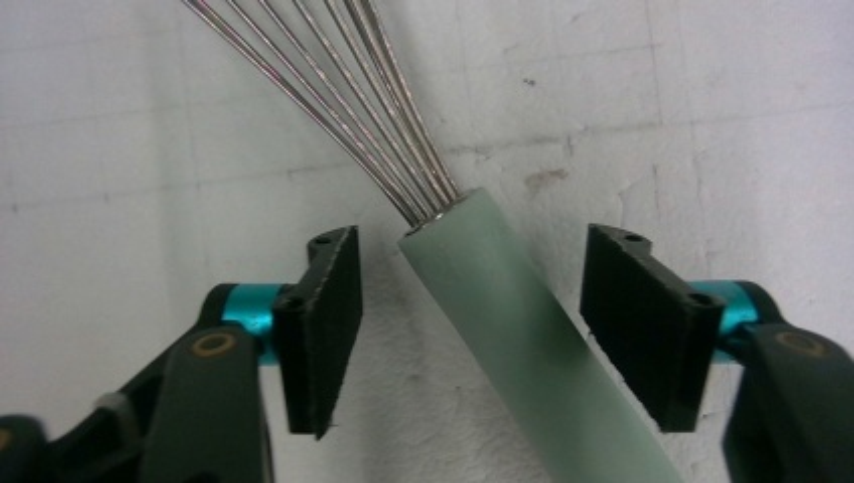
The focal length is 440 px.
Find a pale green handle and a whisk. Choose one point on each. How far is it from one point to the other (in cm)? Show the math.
Pale green handle: at (591, 437), depth ≈ 9.2 cm
Whisk: at (381, 133), depth ≈ 11.1 cm
Gap across the image ≈ 8.3 cm
Depth gap = 11.1 − 9.2 = 1.9 cm
Distance = √(gap across the image² + depth gap²) = √(8.3² + 1.9²) = 8.5 cm
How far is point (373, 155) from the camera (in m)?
0.111
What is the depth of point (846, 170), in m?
0.110
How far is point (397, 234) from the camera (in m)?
0.111
